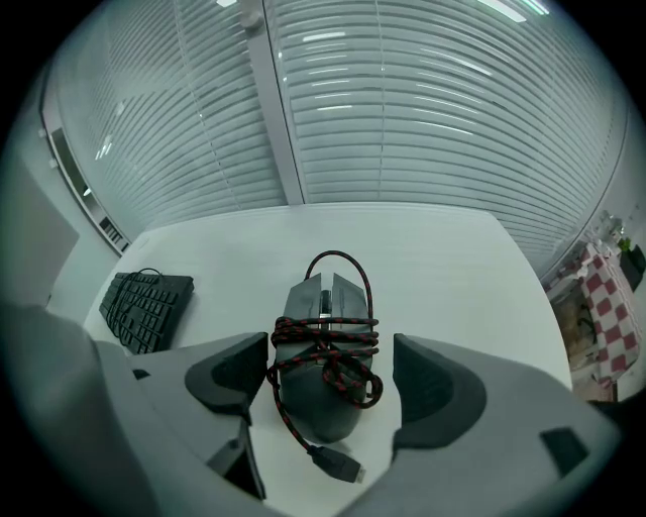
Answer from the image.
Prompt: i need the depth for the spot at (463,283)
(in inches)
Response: 8.0 inches

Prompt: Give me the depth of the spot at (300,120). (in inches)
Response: 11.5 inches

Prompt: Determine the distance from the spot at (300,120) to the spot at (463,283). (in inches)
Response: 19.0 inches

